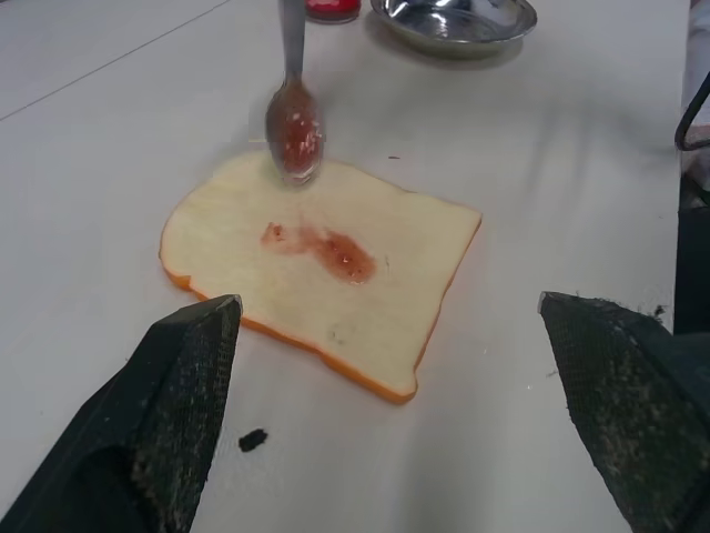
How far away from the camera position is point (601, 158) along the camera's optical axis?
0.279 meters

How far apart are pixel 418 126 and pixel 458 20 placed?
0.543 feet

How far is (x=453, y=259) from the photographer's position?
204mm

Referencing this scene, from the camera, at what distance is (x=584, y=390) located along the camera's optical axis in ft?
0.272

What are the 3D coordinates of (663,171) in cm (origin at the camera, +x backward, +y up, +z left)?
(-27.4, 6.3, -19.6)

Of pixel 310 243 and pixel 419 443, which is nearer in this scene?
pixel 419 443

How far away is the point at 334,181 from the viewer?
23.6 centimetres

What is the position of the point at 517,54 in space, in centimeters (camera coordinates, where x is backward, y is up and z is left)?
(-36.4, 18.1, -13.7)

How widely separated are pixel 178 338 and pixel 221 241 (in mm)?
140

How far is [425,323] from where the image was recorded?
182 mm

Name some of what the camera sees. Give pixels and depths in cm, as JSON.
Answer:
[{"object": "jam", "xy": [322, 245], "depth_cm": 20.7}]

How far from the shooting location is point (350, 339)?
17.6 cm

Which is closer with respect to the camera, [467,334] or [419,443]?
[419,443]

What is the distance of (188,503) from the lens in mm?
69

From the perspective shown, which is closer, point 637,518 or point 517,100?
point 637,518

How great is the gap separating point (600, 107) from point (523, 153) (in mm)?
95

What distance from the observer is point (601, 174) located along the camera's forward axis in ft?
0.882

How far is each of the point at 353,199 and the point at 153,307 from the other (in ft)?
0.358
